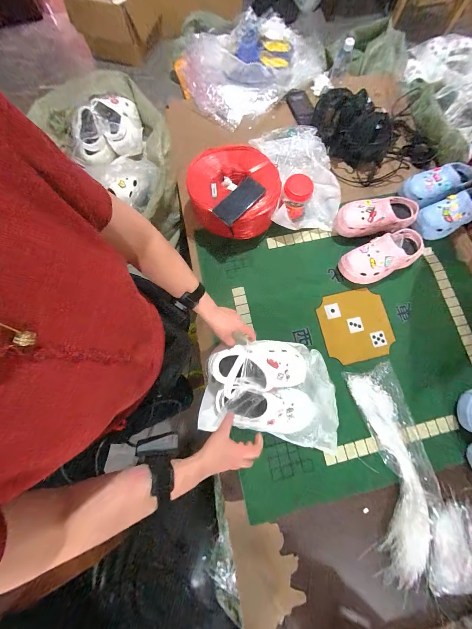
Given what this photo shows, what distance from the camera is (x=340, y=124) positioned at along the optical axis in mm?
851

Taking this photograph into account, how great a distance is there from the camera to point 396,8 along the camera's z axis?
1.563 metres

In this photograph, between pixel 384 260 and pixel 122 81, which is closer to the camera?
pixel 384 260

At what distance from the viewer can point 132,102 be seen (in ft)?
2.579

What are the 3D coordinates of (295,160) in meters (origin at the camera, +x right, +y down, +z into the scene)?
(0.222, -0.563, 0.828)

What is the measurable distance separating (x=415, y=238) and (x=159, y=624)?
1544 millimetres

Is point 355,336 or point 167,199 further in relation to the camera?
point 167,199

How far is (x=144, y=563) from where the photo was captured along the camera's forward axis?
36.55 inches

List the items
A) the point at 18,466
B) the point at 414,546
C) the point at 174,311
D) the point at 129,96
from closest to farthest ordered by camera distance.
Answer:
the point at 18,466, the point at 174,311, the point at 414,546, the point at 129,96

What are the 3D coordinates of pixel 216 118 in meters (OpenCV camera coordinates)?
(-0.072, -0.773, 0.900)

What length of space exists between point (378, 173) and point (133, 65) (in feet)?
7.519

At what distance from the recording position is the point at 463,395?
0.688 metres

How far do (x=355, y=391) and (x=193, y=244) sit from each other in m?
0.691

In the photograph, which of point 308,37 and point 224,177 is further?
point 308,37

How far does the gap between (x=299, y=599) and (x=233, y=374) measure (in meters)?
0.578

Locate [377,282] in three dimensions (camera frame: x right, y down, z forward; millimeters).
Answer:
(468, -106, 756)

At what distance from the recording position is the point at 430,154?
0.821 metres

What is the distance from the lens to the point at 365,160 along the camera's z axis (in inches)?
33.41

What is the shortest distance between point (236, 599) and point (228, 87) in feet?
5.851

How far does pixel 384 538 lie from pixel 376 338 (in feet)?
1.723

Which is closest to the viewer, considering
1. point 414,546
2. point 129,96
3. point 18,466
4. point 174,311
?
point 18,466

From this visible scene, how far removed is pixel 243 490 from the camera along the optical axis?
0.669 m

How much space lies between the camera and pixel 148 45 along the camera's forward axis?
1748mm
